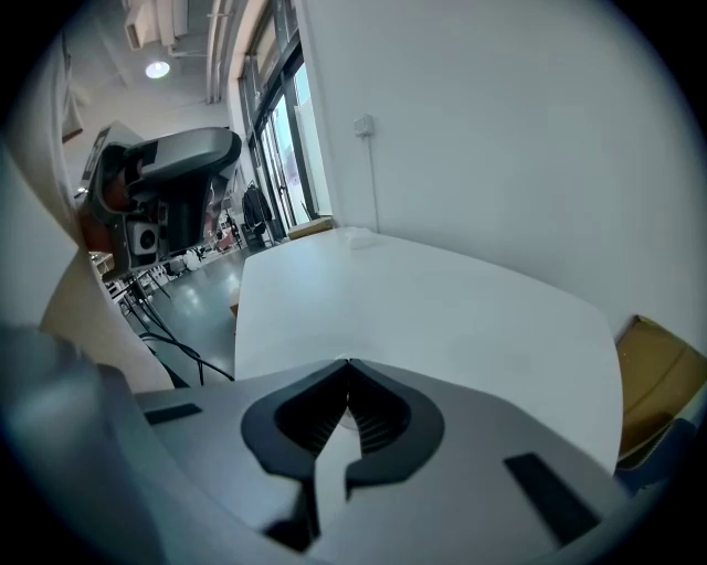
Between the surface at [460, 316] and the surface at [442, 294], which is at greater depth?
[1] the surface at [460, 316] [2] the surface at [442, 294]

[2] the surface at [442, 294]

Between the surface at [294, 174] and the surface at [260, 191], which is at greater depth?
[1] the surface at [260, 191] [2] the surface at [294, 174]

[1] the surface at [260, 191]

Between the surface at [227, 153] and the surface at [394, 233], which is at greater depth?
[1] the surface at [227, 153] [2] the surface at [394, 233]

[2] the surface at [394, 233]

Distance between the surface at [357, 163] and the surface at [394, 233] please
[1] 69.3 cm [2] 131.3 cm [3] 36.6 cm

[3] 36.6 cm

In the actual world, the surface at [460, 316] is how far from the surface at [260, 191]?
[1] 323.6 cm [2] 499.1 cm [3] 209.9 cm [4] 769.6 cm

[1] 323.6 cm

